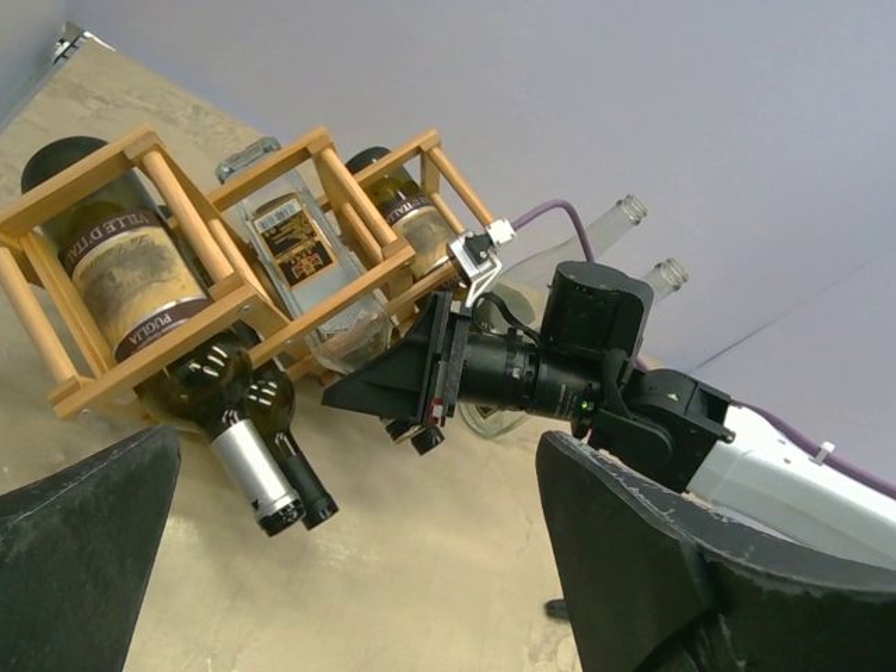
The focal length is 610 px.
How far off is the bottle at pixel column 133, row 272 from the hand's fingertips? Reply in plain English.
Answer: 0.273 meters.
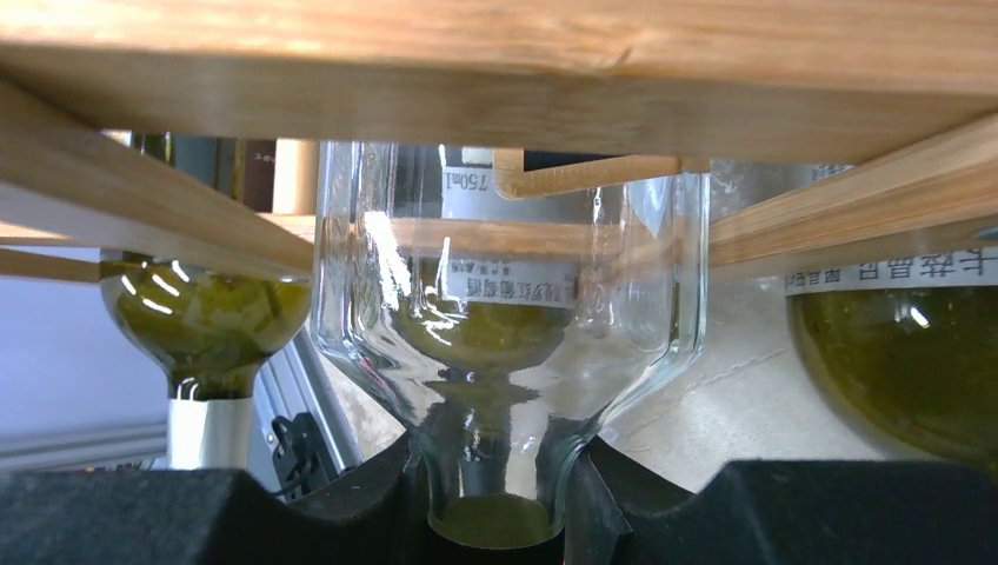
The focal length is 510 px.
How far off is the wine bottle at pixel column 210, row 320 from the hand's fingertips? Reply in plain English.
Answer: 0.112 meters.
